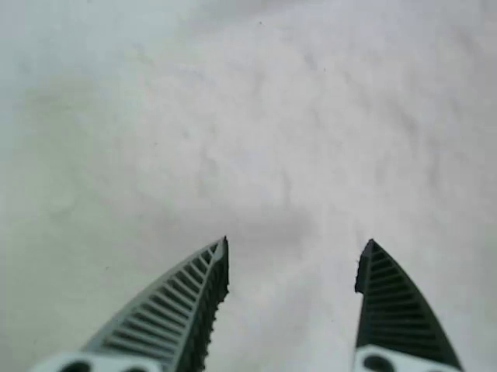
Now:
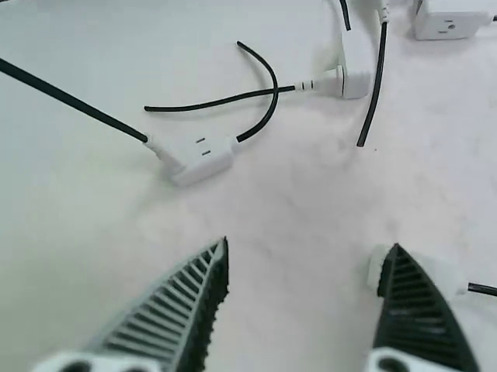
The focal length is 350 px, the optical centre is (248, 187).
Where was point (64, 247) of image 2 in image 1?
[79, 69]
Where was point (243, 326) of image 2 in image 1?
[351, 233]
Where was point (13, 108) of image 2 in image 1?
out of view
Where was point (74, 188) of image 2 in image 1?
out of view
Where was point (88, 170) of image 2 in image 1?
out of view
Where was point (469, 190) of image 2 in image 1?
out of view
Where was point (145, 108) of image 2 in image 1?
out of view
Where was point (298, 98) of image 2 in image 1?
out of view
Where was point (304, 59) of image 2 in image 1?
out of view
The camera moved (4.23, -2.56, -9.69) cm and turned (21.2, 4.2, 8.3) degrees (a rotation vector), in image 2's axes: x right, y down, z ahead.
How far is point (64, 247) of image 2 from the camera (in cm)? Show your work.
In image 1: (79, 69)
Lens distortion: small
Corrected for the turn = (79, 69) rotated by (-21.2, -4.2, -8.3) degrees = (48, 228)
Shift in y = 228 - 247 = -19 px
Pixels from centre = 228 - 187 = 41 px
Depth = (focal length · move down - pixels from centre · move ahead) / shift = (350 · (-2.56) - 41 · (-9.69)) / (-19) = (-896 - (-397.29)) / (-19) = -498.71 / (-19) = 26.2 cm
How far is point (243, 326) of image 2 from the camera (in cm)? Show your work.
In image 1: (351, 233)
Lens distortion: small
Corrected for the turn = (351, 233) rotated by (-21.2, -4.2, -8.3) degrees = (350, 359)
Shift in x = 350 - 243 = 107 px
Pixels from centre = 350 - 248 = 102 px
Depth = (focal length · move right - pixels from centre · move ahead) / shift = (350 · 4.23 - 102 · (-9.69)) / 107 = (1480.5 - (-988.38)) / 107 = 2468.88 / 107 = 23.1 cm
